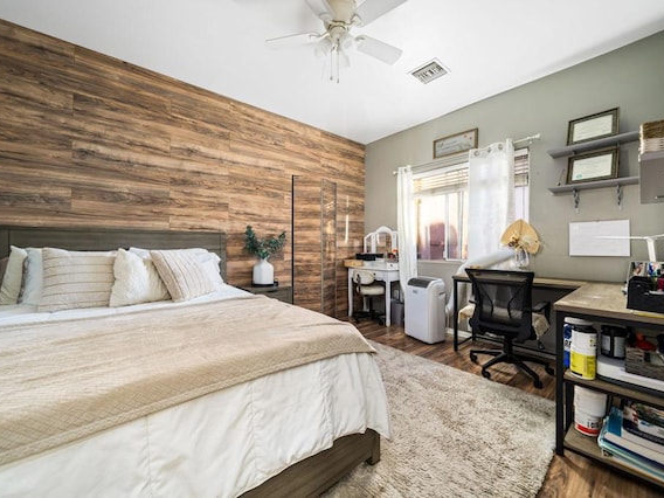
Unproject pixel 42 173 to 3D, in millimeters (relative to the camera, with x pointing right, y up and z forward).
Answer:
(-2268, 592, 2337)

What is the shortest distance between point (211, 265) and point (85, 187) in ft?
3.93

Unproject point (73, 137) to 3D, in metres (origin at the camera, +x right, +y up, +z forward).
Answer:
(-2.12, 0.92, 2.44)

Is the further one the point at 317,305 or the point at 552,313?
the point at 317,305

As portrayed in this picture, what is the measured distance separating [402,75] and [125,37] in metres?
2.38

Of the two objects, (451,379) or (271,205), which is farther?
(271,205)

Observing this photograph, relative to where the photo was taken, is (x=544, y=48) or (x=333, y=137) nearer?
(x=544, y=48)

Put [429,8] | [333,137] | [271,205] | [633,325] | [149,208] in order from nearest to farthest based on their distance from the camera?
[633,325], [429,8], [149,208], [271,205], [333,137]

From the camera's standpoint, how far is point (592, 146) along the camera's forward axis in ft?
8.01

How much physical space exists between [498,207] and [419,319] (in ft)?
4.94

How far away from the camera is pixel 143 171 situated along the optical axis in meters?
2.75

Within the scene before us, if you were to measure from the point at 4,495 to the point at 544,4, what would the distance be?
3358 millimetres

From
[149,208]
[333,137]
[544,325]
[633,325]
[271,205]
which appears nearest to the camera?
[633,325]

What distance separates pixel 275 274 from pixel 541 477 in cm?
303

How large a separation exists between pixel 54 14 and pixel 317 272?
10.9 feet

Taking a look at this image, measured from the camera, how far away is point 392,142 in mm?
4275

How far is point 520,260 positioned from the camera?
2877 mm

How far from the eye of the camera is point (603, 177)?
2375mm

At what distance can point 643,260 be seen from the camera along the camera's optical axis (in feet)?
7.45

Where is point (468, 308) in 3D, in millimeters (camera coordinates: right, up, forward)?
(1334, -576, 2785)

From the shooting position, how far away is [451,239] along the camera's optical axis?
3.73 metres

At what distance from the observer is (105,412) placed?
800mm

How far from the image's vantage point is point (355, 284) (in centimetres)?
440
